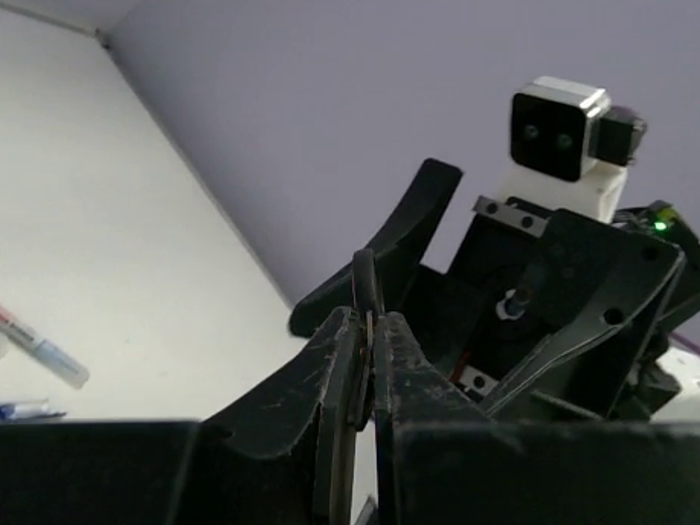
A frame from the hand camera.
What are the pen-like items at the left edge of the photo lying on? They are lying on a white surface.
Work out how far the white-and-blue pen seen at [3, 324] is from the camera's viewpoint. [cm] 43.6 centimetres
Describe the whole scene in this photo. A black gripper with its fingers together reaches up from the bottom edge of the view. Behind it on the right is another black robot gripper with a small camera-like module mounted on it and a glowing green light. On the left, marker- or pen-like items lie on a white surface, with a plain pale purple-grey background beyond.
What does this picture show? It shows a wrist-camera view of a black gripper in front of a second robot gripper, with a white surface holding a few pen-like items at the left.
